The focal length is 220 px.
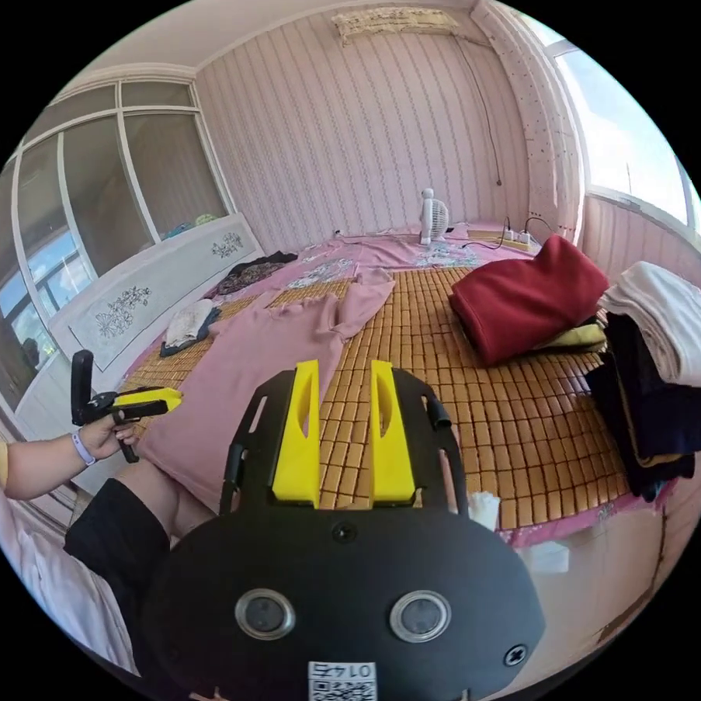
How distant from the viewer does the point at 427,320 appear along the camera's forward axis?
0.490 meters

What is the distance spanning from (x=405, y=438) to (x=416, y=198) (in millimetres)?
1826

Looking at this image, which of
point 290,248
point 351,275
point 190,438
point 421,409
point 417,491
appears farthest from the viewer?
point 290,248

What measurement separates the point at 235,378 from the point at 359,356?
296 mm

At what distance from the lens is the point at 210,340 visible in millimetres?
692

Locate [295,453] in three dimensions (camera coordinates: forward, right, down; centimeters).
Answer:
(6.7, -1.9, 3.5)

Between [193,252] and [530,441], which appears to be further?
[193,252]

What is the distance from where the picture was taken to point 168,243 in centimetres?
105.2

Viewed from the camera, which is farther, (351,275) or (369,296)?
(351,275)

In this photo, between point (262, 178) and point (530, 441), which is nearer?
point (530, 441)

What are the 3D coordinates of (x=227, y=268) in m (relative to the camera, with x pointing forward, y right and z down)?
(1.493, -0.961, -0.651)

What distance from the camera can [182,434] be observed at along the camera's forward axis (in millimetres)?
362

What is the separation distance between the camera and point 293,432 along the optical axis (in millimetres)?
74

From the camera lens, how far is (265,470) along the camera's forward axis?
61 millimetres

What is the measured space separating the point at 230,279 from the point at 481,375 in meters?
1.444

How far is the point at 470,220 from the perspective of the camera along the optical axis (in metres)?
1.370

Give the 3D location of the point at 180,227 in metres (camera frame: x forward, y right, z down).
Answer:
(1.246, -1.328, -0.987)

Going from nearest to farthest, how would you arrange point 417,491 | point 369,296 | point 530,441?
point 417,491, point 530,441, point 369,296

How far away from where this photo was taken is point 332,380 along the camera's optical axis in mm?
404

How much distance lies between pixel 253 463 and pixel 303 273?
3.564 ft

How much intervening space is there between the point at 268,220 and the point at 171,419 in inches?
75.24

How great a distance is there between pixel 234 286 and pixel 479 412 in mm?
1347

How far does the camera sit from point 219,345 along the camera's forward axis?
23.75 inches
